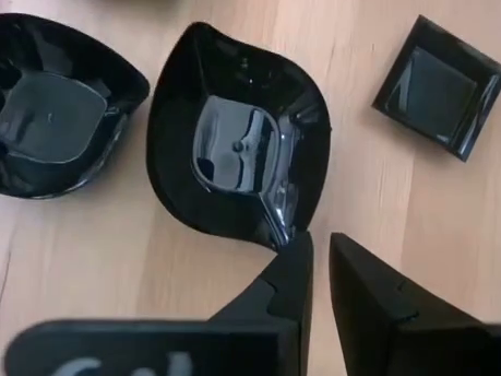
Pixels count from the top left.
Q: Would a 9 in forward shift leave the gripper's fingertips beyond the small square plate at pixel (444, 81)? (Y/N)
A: Y
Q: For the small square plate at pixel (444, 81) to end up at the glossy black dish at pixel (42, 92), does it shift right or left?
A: left
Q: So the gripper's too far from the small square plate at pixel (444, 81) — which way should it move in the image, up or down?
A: up
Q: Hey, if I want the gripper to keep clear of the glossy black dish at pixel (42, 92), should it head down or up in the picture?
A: down
